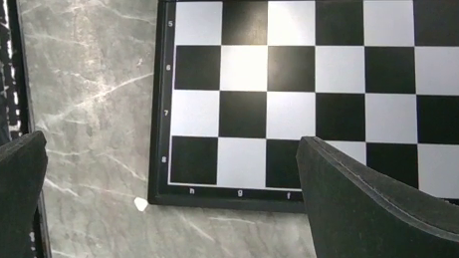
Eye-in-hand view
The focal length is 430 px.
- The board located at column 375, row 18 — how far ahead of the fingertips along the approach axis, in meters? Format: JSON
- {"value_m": 0.140}
